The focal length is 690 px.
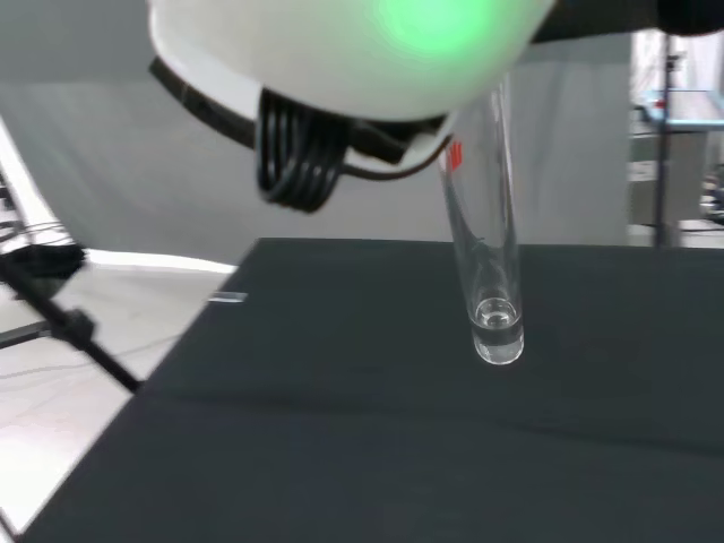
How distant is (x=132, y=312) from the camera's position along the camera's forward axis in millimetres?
2212

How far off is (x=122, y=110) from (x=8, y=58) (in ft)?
1.141

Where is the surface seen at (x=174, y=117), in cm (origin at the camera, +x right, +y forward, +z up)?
(-53.7, 196.0, 44.0)

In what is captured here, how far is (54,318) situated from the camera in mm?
704

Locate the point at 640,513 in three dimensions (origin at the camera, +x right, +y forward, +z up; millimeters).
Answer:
(209, 529, -183)

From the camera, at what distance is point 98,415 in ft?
5.687

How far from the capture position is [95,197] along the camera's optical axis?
7.332 feet

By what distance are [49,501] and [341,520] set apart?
0.263 metres

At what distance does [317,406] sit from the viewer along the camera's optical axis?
672 mm

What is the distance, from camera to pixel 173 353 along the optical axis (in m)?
0.777

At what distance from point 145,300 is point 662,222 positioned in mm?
1577

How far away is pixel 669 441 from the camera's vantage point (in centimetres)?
58.5

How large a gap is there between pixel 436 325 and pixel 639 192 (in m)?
1.489

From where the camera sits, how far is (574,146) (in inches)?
72.78

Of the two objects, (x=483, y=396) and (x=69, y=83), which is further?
(x=69, y=83)

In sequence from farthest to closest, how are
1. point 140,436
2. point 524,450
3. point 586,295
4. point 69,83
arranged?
1. point 69,83
2. point 586,295
3. point 140,436
4. point 524,450

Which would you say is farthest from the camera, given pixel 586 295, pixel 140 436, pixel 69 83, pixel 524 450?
pixel 69 83

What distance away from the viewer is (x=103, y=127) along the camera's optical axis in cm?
205.1

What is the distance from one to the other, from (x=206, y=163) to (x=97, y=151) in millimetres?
360

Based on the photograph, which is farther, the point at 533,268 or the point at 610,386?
the point at 533,268

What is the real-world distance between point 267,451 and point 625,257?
0.485 meters

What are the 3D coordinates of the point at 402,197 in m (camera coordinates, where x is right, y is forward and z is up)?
(0.083, 1.547, 0.169)
